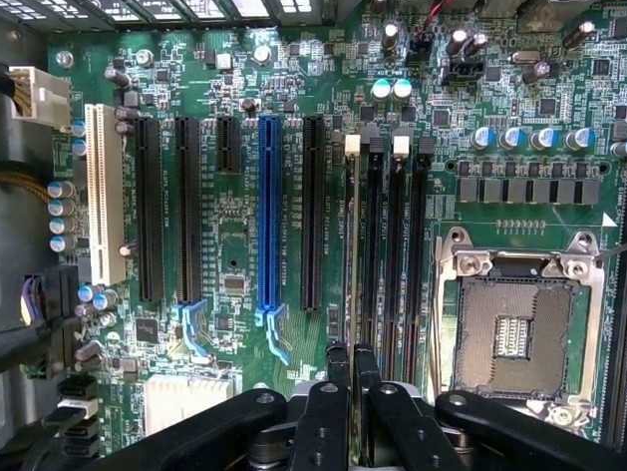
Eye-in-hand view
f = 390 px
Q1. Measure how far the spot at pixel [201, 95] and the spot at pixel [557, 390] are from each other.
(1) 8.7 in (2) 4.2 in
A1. 1

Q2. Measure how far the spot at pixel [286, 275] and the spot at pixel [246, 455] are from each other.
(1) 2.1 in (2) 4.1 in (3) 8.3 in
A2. 2

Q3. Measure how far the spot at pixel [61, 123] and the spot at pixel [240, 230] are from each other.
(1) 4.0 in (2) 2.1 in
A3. 1

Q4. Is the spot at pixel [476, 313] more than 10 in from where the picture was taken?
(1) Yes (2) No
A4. 2

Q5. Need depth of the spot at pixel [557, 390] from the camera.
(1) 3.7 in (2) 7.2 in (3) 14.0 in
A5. 2

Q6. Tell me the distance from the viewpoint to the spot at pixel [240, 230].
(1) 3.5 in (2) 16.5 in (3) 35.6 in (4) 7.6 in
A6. 4

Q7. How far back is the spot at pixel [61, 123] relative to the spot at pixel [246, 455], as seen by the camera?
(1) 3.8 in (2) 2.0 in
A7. 1

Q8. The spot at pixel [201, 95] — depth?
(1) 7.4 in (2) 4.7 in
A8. 1

